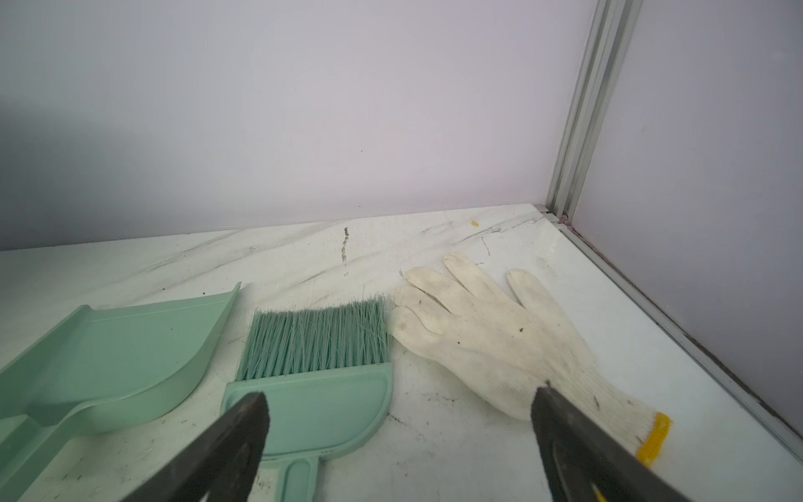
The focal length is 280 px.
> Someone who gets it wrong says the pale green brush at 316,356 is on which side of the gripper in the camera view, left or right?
right
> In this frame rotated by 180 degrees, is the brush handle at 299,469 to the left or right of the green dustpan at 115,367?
left
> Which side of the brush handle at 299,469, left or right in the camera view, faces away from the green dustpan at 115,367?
right
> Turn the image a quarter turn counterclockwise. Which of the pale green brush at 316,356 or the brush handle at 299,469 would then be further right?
the brush handle
